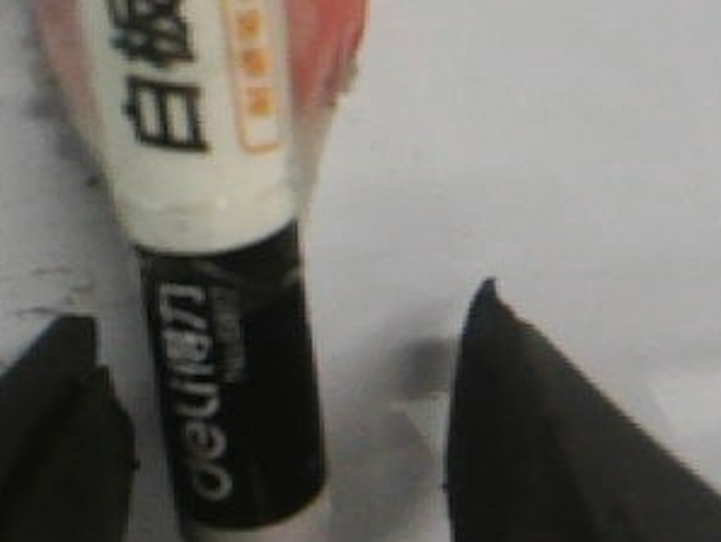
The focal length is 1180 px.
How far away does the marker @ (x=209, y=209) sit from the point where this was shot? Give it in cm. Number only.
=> 9.4
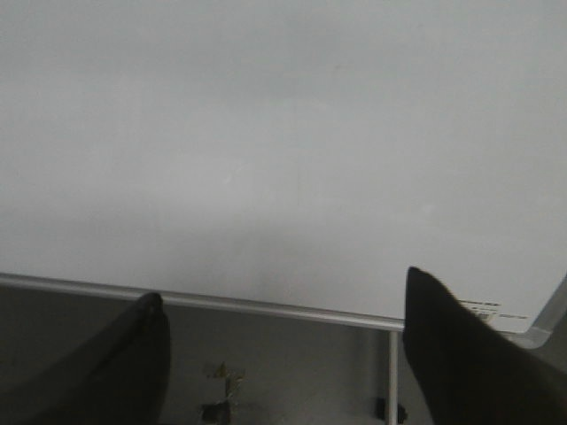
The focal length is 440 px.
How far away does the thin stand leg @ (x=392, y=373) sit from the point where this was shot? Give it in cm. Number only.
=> 99.2
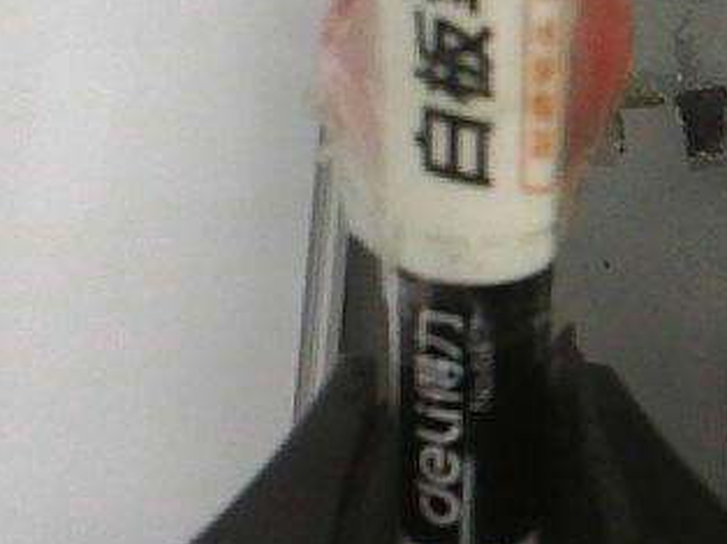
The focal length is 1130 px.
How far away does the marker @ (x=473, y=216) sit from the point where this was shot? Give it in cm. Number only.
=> 10.0
